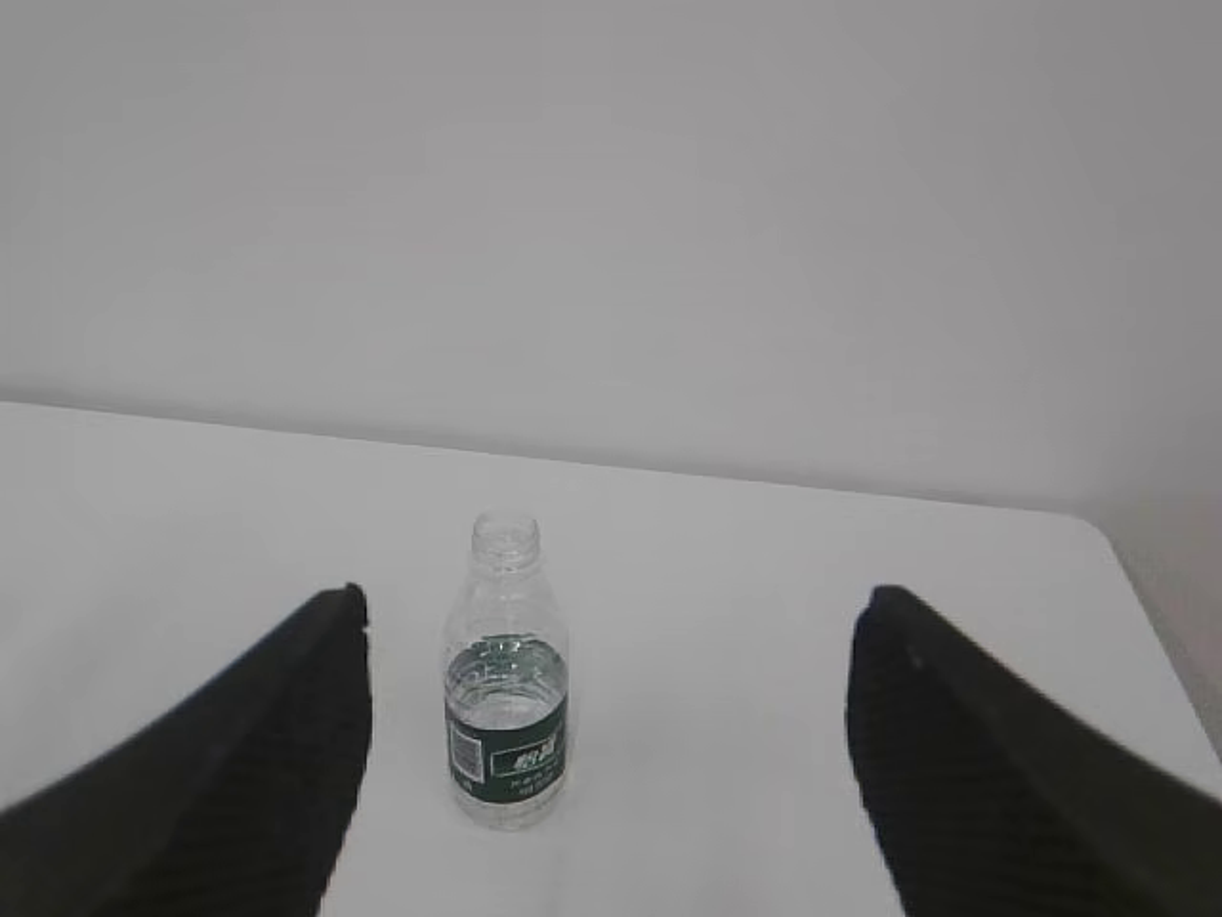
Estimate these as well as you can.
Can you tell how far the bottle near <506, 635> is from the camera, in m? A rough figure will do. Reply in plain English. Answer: From the viewpoint of this photo, the bottle near <506, 635> is 0.42 m away.
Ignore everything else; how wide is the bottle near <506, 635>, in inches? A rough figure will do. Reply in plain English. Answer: To fit around the bottle near <506, 635>, the fingers should spread 2 in.
